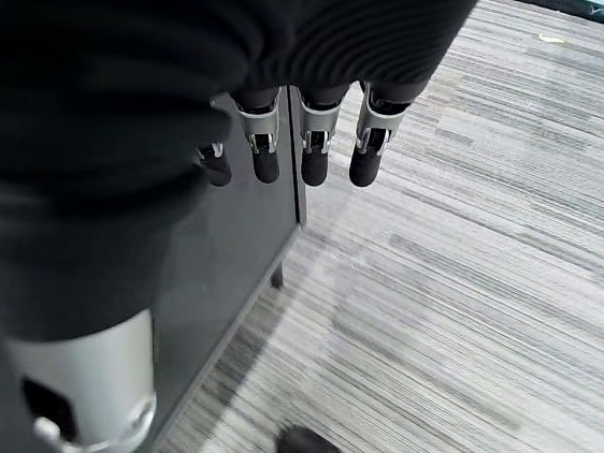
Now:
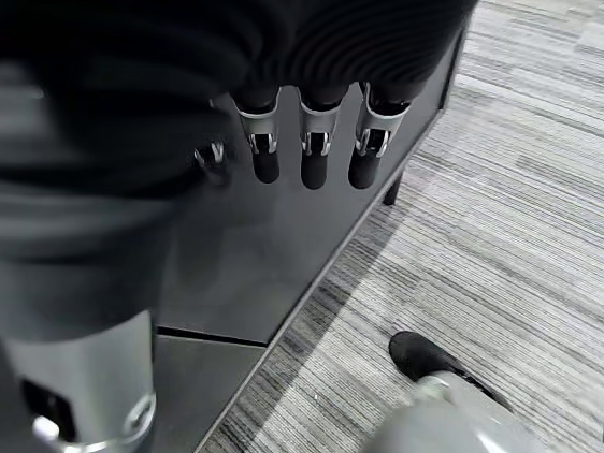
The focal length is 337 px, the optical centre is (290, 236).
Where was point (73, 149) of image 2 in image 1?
on the gripper
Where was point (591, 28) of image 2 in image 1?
[448, 113]
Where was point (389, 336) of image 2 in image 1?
[274, 437]
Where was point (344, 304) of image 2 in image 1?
[227, 403]
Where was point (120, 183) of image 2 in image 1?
on the gripper
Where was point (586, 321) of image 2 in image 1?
[453, 402]
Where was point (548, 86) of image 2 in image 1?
[414, 167]
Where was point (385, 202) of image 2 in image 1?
[273, 284]
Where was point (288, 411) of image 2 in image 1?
out of view
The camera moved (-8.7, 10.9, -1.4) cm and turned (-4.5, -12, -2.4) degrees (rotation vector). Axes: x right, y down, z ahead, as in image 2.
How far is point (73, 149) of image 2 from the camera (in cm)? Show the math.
Match in image 1: it moves with the camera, so can't triangulate
Depth by eye ≈ 4.3 cm
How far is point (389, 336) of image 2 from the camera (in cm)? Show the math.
Match in image 1: (274, 437)
Lens distortion: small
Corrected for the turn = (274, 437) rotated by (4.5, 12, 2.4) degrees = (337, 405)
Shift in y = 405 - 336 = 69 px
Pixels from centre = 405 - 236 = 169 px
Depth = (focal length × move down - pixels from centre × move ahead) / shift = (337 × 10.9 - 169 × (-1.4)) / 69 = (3673.3 - (-236.6)) / 69 = 3909.9 / 69 = 56.7 cm
